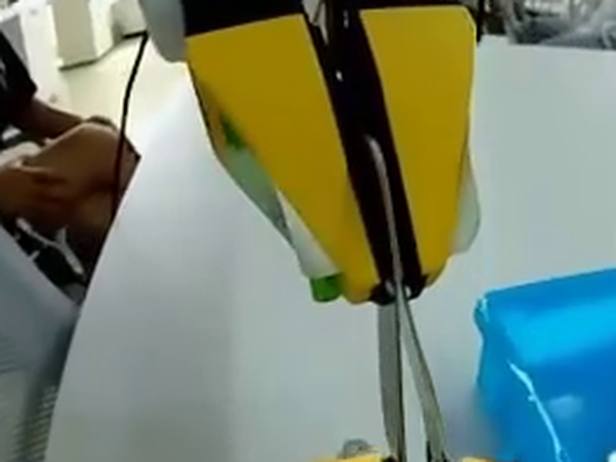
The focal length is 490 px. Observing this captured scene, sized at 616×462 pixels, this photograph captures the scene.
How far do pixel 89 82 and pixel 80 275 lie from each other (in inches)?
115.54

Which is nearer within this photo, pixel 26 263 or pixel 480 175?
pixel 26 263

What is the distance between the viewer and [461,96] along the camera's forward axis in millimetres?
76

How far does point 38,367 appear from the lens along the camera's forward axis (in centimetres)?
25.8

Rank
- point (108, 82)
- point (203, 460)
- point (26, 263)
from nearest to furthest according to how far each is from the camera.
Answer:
point (203, 460) → point (26, 263) → point (108, 82)

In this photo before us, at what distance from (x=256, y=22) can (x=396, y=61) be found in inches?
0.99

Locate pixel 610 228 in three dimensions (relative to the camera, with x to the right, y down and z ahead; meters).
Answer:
(0.216, -0.002, 0.307)

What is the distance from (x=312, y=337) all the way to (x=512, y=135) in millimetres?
300

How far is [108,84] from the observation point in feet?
10.102

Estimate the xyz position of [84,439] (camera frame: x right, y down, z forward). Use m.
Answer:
(-0.117, 0.100, 0.213)

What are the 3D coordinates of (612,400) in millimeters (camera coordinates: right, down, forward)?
(144, 84, 195)

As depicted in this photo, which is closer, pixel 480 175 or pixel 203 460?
pixel 203 460

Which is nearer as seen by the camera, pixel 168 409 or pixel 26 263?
pixel 168 409

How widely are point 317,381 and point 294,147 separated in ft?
0.601

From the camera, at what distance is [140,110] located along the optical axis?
2531 millimetres

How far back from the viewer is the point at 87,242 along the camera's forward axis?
2.661 ft

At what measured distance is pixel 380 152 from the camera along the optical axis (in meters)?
0.077

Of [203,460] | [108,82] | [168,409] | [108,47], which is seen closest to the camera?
[203,460]

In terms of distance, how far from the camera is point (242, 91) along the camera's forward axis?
0.075 m

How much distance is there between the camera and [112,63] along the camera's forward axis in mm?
3530

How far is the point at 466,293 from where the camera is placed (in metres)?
0.272

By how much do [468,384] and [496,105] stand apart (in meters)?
0.371

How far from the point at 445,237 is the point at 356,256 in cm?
1.4
